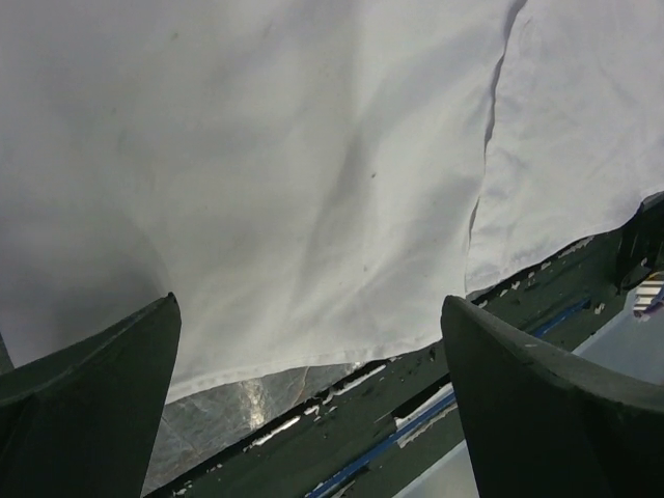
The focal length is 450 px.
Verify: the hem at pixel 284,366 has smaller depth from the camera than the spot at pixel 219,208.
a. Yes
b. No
b

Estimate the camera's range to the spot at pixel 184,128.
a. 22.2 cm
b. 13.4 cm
b

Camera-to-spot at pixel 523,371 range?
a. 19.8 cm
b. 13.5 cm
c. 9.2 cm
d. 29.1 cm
c

